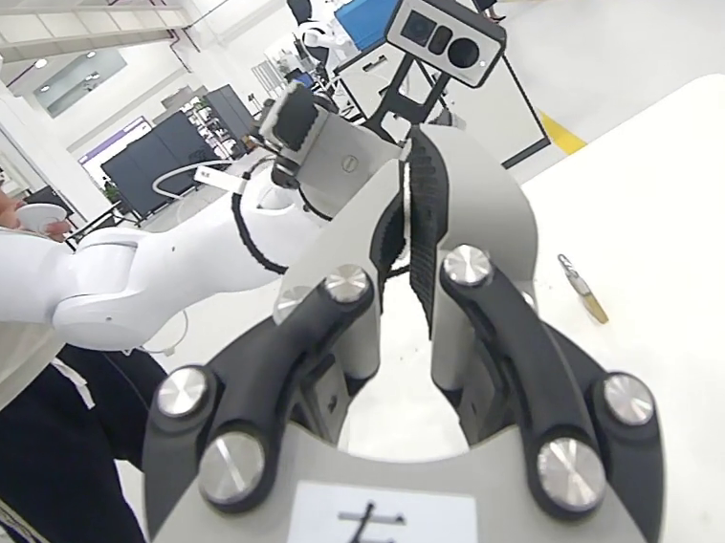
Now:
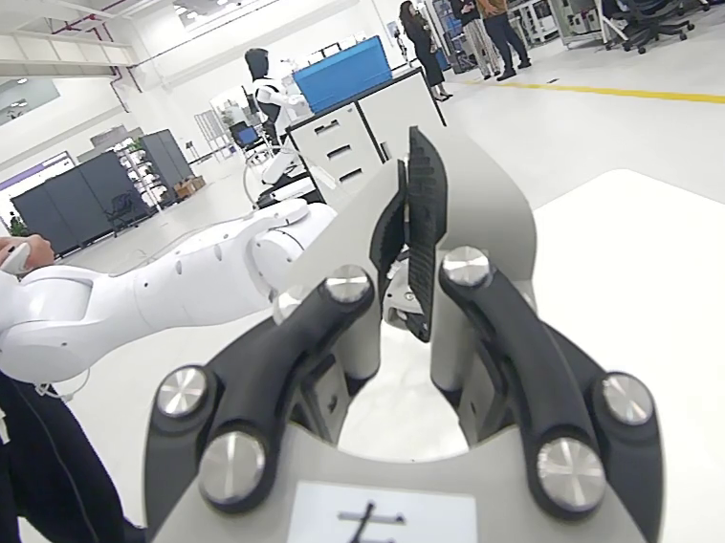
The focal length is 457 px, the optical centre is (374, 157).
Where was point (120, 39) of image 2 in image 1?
[172, 2]
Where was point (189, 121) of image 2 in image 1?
[248, 74]
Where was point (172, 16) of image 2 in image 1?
out of view
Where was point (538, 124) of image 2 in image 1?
[605, 36]
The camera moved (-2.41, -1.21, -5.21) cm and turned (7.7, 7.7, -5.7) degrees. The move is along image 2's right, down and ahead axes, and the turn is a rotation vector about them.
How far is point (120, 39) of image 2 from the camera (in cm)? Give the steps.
Same point in image 1: (172, 2)
Lens distortion: small
With the camera's turn undone = (172, 2) rotated by (-7.7, -7.7, 5.7) degrees = (118, 37)
Parallax in x = 118 − 120 = -2 px, too small to triangulate
Estimated depth ≈ 611.9 cm
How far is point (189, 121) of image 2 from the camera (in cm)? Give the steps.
Same point in image 1: (248, 74)
Lens distortion: small
With the camera's turn undone = (248, 74) rotated by (-7.7, -7.7, 5.7) degrees = (188, 118)
Parallax in y = 118 − 121 = -3 px, too small to triangulate
Estimated depth ≈ 625.7 cm
